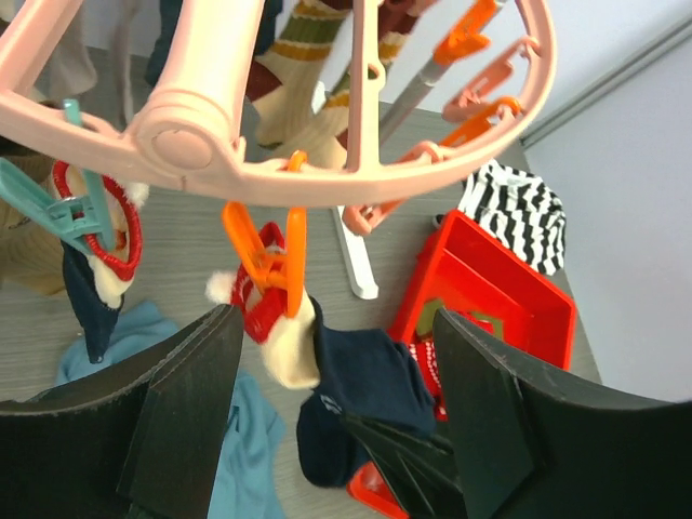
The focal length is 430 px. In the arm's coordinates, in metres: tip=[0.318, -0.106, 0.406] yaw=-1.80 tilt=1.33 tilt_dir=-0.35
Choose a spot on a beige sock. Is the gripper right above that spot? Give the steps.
Beige sock: at (284, 75)
Where the gripper would land: (183, 409)
Error right in the picture ≈ 0.024 m
Error up in the picture ≈ 0.311 m
Picture right, in the arm's axes = (cos(yaw), sin(yaw)) = (cos(-1.80), sin(-1.80)) = (-0.227, -0.974)
Picture up, in the arm's axes = (-sin(yaw), cos(yaw)) = (0.974, -0.227)
Move = error right · picture right + error up · picture up = 0.024 · (-0.227, -0.974) + 0.311 · (0.974, -0.227) = (0.297, -0.094) m
New position = tip + move = (0.318, -0.106) + (0.297, -0.094) = (0.615, -0.200) m
Distance to move = √(0.297² + (-0.094)²) = 0.312 m
Lined up (within 0.02 m)? 0.312 ≥ 0.02, so no
